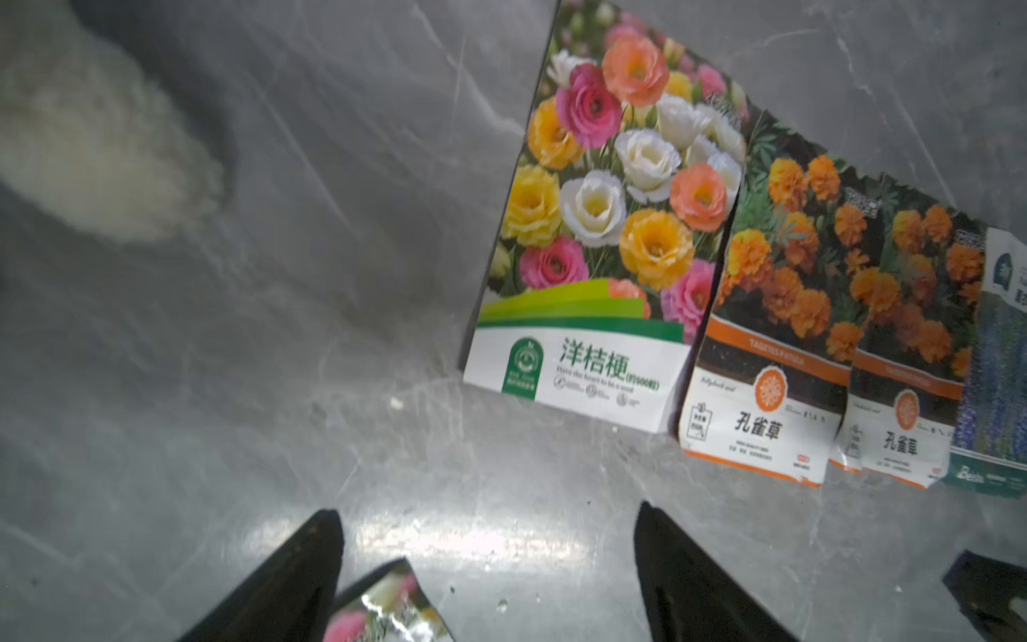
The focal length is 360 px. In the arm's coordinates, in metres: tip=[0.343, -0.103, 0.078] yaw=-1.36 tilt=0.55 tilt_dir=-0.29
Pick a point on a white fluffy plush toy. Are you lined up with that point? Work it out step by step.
White fluffy plush toy: pixel (101, 154)
Spot straight below the gripper: (455, 446)
Offset right in the image ~ -0.107 m
Offset up in the image ~ 0.097 m
Image right, in the arm's axes = (cos(yaw), sin(yaw)) = (cos(-1.36), sin(-1.36)) = (0.209, -0.978)
Image up, in the arm's axes = (-sin(yaw), cos(yaw)) = (0.978, 0.209)
Move = offset right * image right + offset up * image up = -0.107 * (0.209, -0.978) + 0.097 * (0.978, 0.209) = (0.073, 0.125) m
Target = tip + move = (0.343, -0.103) + (0.073, 0.125) = (0.416, 0.022) m
Distance to move = sqrt(0.073**2 + 0.125**2) = 0.145 m
Lined up (within 0.02 m)? 0.145 >= 0.02, so no
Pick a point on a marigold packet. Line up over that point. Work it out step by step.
Marigold packet: pixel (765, 397)
Spot straight below the gripper: (455, 446)
Offset right in the image ~ 0.179 m
Offset up in the image ~ 0.011 m
Image right, in the arm's axes = (cos(yaw), sin(yaw)) = (cos(-1.36), sin(-1.36)) = (0.209, -0.978)
Image up, in the arm's axes = (-sin(yaw), cos(yaw)) = (0.978, 0.209)
Move = offset right * image right + offset up * image up = 0.179 * (0.209, -0.978) + 0.011 * (0.978, 0.209) = (0.048, -0.173) m
Target = tip + move = (0.343, -0.103) + (0.048, -0.173) = (0.391, -0.276) m
Distance to move = sqrt(0.048**2 + (-0.173)**2) = 0.180 m
Already lined up (within 0.02 m)? 0.180 >= 0.02, so no
